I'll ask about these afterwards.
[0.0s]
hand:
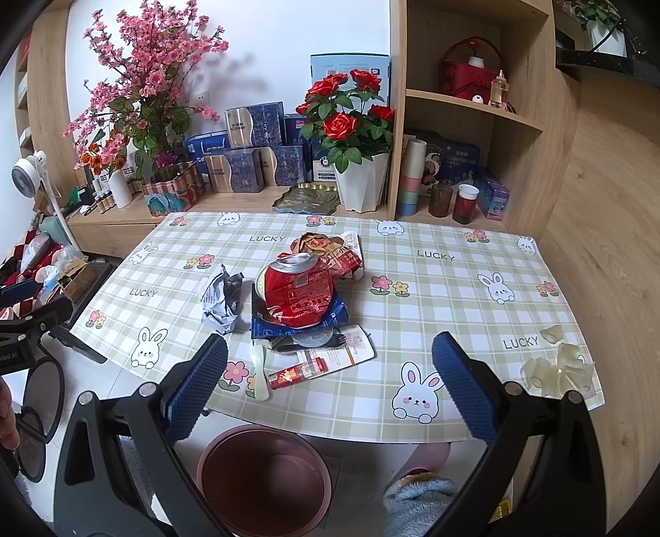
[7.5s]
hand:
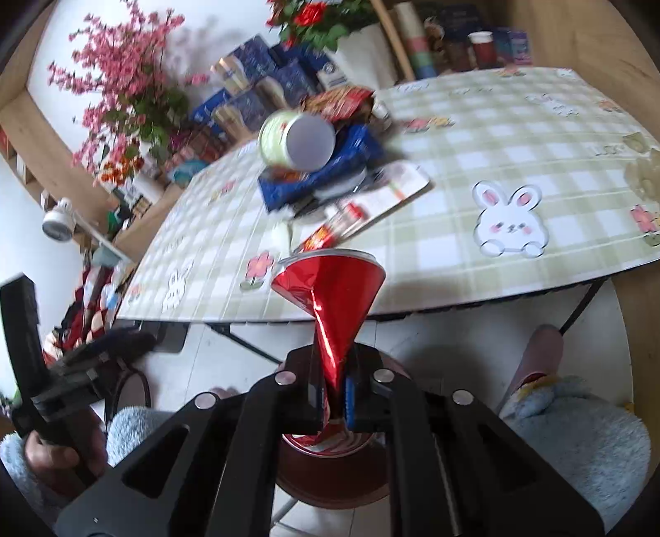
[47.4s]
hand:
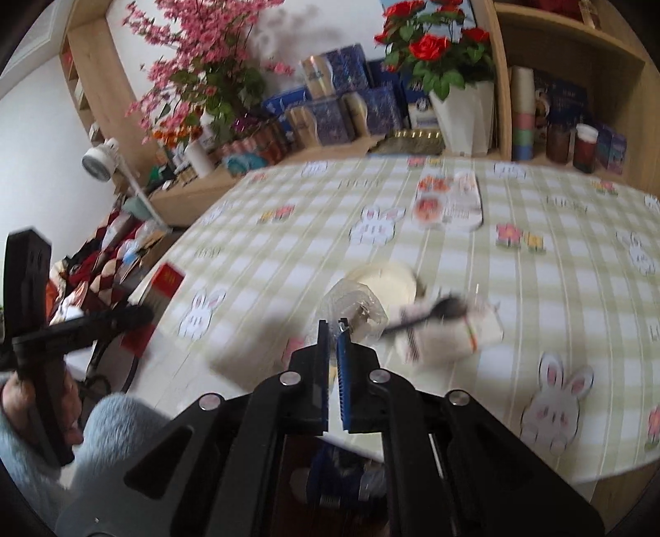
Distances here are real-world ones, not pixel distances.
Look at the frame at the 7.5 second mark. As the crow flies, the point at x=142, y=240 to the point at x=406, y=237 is 156.5 cm.
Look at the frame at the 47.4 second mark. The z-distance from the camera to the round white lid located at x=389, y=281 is 30.4 cm.
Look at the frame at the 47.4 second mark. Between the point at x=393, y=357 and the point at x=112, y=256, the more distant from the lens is the point at x=112, y=256.
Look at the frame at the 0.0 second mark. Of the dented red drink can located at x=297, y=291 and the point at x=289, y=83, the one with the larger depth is the point at x=289, y=83.
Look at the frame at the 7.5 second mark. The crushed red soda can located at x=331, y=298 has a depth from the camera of 9.7 cm.
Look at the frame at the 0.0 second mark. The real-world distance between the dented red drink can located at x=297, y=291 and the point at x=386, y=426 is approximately 22.7 cm.
